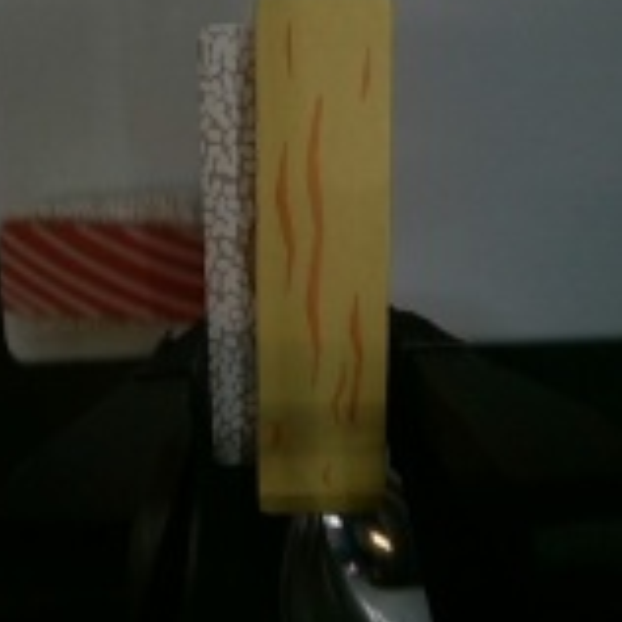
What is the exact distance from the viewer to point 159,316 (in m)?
0.22

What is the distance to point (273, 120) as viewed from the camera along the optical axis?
11.9 centimetres

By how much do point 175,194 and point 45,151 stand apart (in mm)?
54

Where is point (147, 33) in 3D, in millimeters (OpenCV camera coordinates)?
(-62, -79, 227)

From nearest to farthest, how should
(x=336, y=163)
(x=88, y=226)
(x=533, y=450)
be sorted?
(x=533, y=450) → (x=336, y=163) → (x=88, y=226)

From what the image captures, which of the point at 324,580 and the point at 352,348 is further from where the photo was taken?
the point at 324,580

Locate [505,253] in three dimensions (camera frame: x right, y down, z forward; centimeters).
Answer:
(7.3, -1.6, 23.8)

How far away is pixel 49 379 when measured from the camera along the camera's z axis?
0.25 metres

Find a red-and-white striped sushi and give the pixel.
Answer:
(96, 265)

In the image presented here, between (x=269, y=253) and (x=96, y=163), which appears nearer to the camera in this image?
(x=269, y=253)

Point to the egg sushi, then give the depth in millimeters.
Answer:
(328, 230), 123 millimeters

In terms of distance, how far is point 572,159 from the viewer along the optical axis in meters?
0.23

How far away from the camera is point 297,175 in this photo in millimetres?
121

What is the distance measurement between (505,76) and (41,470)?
0.20 meters

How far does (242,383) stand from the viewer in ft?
0.45

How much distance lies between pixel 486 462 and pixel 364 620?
0.17m

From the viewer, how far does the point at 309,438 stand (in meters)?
0.13

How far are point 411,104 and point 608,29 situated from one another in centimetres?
7.2

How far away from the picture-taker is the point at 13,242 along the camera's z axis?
0.704 feet
